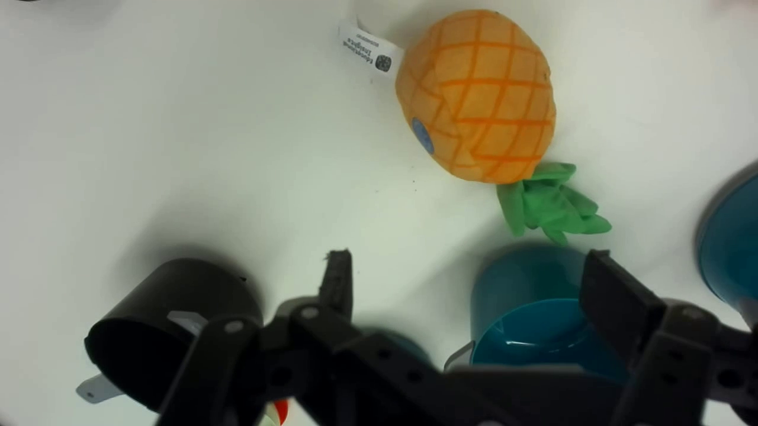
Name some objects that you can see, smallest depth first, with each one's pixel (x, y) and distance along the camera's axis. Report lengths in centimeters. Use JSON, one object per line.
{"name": "teal cup", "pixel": [727, 248], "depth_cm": 29.7}
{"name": "black cup", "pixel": [135, 345], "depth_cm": 34.7}
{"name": "teal cup", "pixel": [526, 310], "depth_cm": 35.7}

